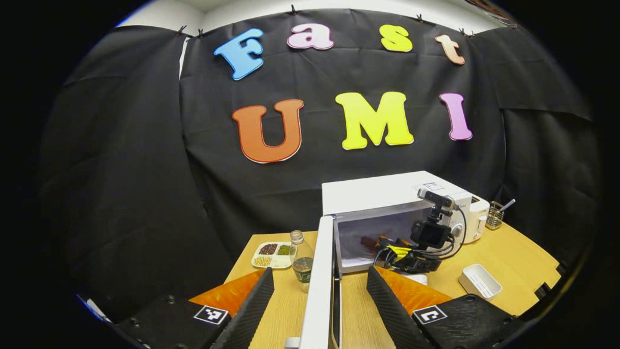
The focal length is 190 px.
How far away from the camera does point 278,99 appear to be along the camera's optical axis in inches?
29.36

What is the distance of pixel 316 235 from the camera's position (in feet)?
2.371

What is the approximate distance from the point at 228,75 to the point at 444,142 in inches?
42.21

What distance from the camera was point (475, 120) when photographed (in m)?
0.699

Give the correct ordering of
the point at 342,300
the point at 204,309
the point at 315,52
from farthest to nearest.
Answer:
the point at 315,52 > the point at 342,300 > the point at 204,309

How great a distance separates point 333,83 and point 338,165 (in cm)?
41.0

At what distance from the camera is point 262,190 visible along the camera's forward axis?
2.587 feet

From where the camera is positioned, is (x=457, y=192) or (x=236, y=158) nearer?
(x=457, y=192)

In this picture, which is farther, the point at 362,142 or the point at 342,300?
the point at 362,142

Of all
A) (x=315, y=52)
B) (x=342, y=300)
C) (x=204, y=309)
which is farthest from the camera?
(x=315, y=52)

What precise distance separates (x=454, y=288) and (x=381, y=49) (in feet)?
3.646

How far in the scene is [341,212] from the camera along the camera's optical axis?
15.47 inches

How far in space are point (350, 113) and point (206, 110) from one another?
0.638 m

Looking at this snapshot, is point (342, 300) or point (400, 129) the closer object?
point (342, 300)

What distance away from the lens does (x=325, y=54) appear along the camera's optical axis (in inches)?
27.91

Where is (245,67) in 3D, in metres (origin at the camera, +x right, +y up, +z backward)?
(-0.300, 0.557, -0.706)

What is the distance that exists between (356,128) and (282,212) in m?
0.512

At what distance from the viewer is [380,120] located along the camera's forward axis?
30.07 inches

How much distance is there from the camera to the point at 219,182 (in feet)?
2.543

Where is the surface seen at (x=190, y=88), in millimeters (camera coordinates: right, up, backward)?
(-579, 476, -694)

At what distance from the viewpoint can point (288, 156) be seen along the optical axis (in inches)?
30.57

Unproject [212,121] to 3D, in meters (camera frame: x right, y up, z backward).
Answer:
(-0.431, 0.270, -0.735)

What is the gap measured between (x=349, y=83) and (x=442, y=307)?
87.4 cm
